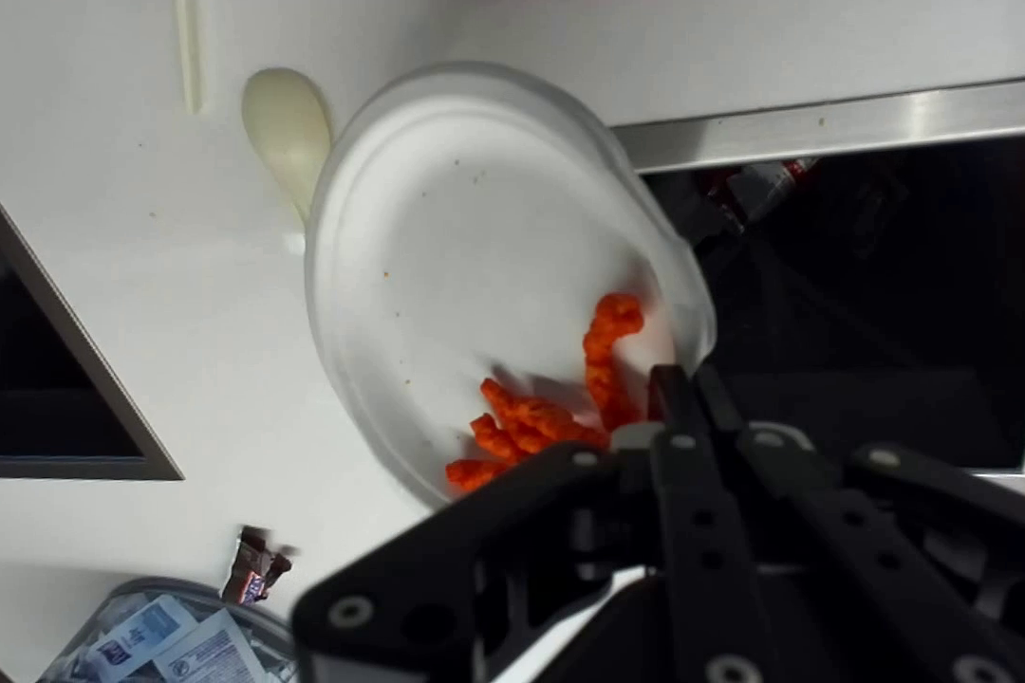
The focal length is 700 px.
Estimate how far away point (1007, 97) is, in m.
0.219
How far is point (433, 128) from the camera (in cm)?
17.9
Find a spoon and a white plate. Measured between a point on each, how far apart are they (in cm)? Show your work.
Spoon: at (283, 107), depth ≈ 26.8 cm
White plate: at (490, 221), depth ≈ 19.2 cm
Difference across the image ≈ 10.4 cm
Depth difference = 26.8 - 19.2 = 7.6 cm
Total distance = √(difference across the image² + depth difference²) = √(10.4² + 7.6²) = 12.9 cm
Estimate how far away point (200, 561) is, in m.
0.491
